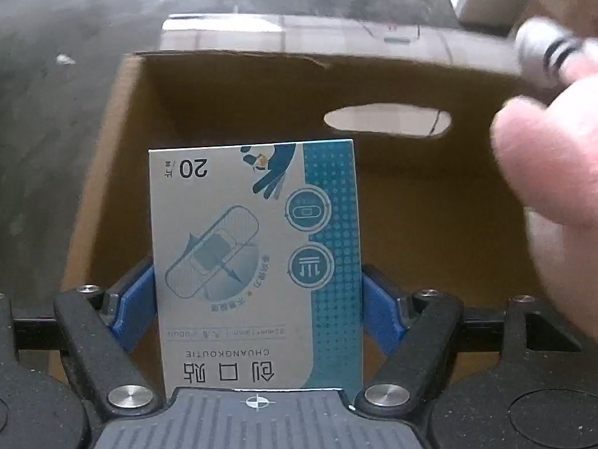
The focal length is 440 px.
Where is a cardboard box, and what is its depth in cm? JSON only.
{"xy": [442, 222], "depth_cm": 26.7}
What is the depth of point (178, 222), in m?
0.12
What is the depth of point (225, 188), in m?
0.12
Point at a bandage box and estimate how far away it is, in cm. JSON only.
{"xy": [256, 251], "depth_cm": 11.9}
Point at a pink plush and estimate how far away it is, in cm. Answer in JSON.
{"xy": [590, 237], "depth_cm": 7.3}
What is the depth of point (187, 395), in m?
0.06
